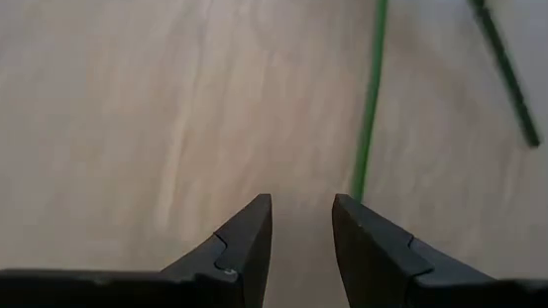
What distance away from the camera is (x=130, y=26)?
134mm

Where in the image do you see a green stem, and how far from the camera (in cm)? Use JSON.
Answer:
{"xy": [370, 100], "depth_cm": 13.5}

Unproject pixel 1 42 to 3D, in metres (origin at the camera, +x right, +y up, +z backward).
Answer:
(-0.114, 0.047, -0.129)

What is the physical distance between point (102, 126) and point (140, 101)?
0.058 ft

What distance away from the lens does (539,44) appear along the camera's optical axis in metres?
0.14

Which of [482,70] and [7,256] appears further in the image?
[482,70]

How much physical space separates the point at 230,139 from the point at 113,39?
6.6 cm

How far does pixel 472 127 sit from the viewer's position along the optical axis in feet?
0.44

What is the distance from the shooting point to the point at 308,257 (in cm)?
12.1

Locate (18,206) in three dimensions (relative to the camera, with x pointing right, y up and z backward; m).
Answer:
(-0.097, -0.020, -0.117)

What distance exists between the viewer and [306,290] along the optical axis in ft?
0.39

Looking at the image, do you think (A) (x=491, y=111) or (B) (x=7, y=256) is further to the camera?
(A) (x=491, y=111)

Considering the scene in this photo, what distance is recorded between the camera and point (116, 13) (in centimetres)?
13.5

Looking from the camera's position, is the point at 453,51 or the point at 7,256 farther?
the point at 453,51

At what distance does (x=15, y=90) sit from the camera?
0.412 feet

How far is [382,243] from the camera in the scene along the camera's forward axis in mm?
71

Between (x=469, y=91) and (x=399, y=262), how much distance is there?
10.7 centimetres

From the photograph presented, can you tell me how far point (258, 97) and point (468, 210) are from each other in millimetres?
95
